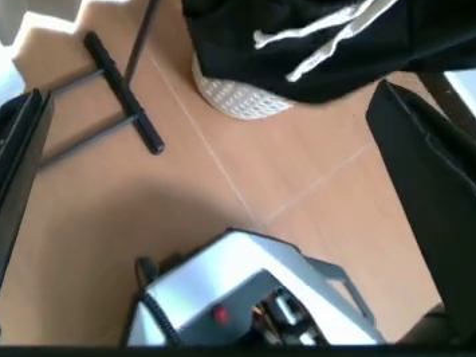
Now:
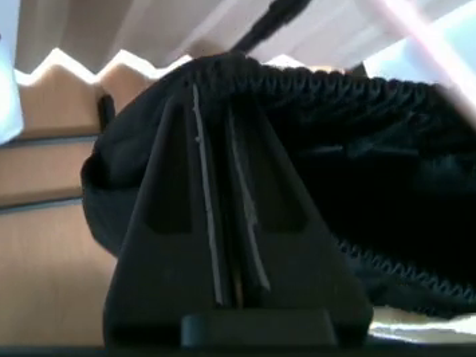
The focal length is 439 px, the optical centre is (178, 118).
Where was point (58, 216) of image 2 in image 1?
[92, 159]
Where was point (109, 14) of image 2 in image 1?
out of view
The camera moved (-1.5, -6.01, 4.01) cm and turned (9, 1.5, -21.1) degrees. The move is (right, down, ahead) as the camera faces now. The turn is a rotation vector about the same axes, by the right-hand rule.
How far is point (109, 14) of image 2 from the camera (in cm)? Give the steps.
Match in image 1: out of view, so can't triangulate
Depth ≈ 93.6 cm
